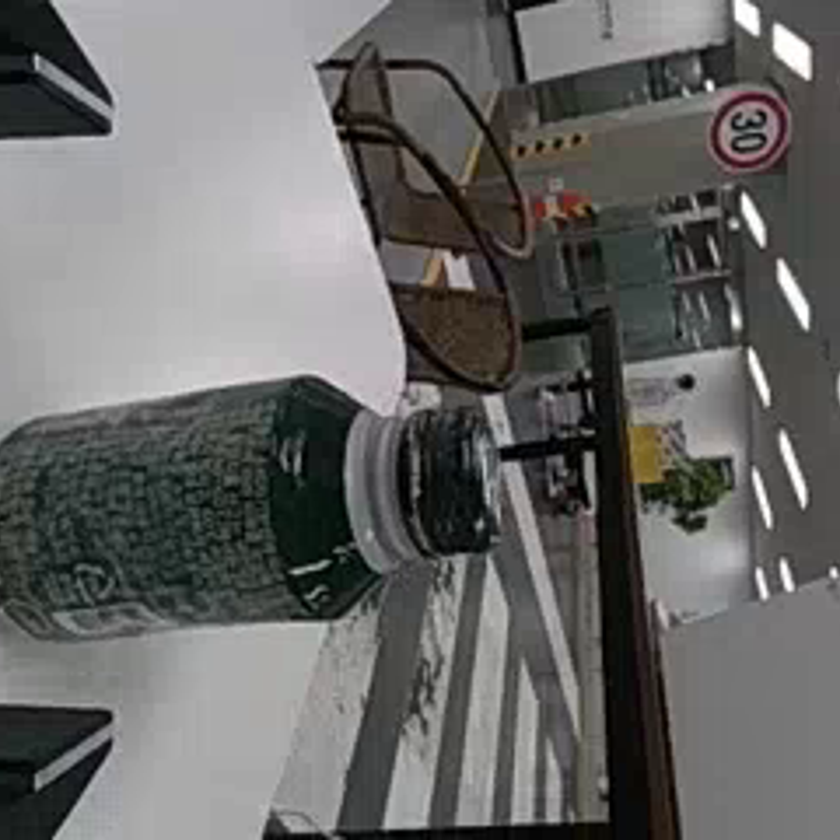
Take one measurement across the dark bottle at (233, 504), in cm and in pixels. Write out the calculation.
Real size ≈ 5.9 cm
Edge pixels: (222, 390), (245, 620)
Size in pixels = √((245 - 222)² + (620 - 390)²) = 231 px
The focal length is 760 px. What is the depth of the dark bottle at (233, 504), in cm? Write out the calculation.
Distance = focal length · real size / size in pixels = 760 · 5.9 / 231 = 19.4 cm
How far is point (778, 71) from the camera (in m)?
6.609
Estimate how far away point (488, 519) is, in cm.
18.7
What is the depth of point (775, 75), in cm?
672.3
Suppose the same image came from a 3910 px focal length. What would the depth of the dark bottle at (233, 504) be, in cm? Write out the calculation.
Distance = focal length · real size / size in pixels = 3910 · 5.9 / 231 = 99.9 cm
